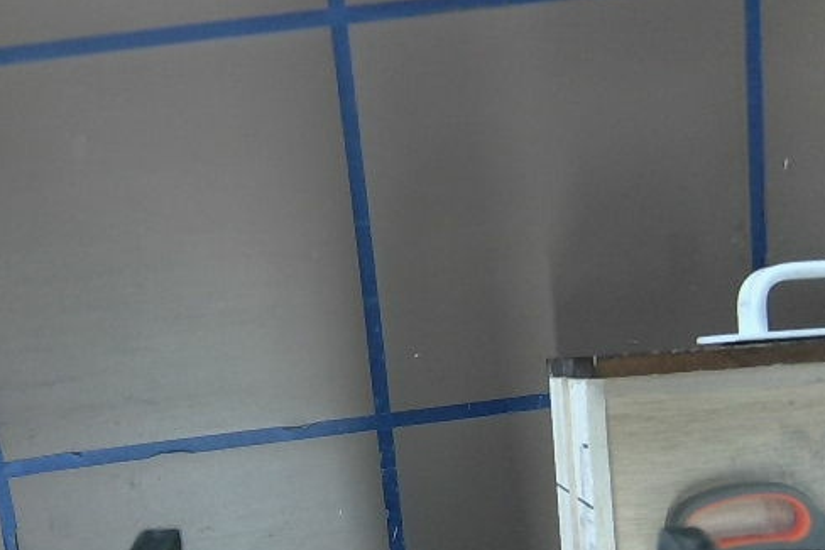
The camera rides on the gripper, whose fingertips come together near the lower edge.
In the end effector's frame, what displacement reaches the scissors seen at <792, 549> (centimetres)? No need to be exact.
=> 19 centimeters right; 11 centimeters down; 21 centimeters forward
